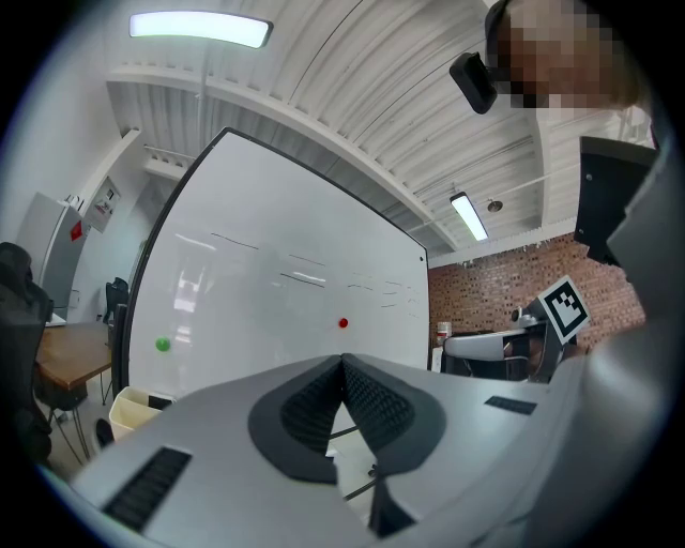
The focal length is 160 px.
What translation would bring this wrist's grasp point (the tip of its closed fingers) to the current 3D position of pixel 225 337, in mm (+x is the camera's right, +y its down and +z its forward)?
(-322, 121, 243)

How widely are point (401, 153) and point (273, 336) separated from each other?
7.893 ft

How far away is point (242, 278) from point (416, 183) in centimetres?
269.3

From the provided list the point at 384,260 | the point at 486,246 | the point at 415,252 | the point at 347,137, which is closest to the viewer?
the point at 384,260

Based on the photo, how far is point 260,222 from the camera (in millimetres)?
472

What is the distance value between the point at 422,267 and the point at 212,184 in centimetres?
125.9

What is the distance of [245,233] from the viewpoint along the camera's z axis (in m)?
0.438

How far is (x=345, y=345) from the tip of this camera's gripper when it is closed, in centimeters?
52.5

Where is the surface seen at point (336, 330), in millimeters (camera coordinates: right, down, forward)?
(-27, 216, 574)

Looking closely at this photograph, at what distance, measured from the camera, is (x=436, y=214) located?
2.809 m

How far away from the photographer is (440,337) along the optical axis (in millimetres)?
3019

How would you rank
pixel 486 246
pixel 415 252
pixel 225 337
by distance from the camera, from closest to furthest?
pixel 225 337
pixel 415 252
pixel 486 246

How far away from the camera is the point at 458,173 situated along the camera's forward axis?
1.869 m

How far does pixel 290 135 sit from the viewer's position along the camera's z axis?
162.5cm

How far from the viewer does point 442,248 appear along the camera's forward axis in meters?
3.810

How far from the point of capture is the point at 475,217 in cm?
202.9

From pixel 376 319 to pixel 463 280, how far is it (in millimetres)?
3763

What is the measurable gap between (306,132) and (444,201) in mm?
2449

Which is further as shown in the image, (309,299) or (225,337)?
(309,299)

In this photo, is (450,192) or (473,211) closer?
(473,211)

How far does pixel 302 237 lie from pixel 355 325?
404 mm

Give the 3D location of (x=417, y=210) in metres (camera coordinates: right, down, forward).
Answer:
(1.240, -1.035, 2.477)

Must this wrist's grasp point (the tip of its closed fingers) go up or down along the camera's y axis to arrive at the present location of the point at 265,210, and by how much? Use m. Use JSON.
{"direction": "up", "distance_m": 0.259}

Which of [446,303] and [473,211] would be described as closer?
[473,211]

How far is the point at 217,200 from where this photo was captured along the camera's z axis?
0.393 meters

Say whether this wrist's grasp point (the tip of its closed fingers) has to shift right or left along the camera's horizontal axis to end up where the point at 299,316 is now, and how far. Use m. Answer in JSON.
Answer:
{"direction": "left", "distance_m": 0.152}

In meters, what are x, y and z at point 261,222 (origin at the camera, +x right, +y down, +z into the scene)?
(-0.265, -0.160, 0.475)
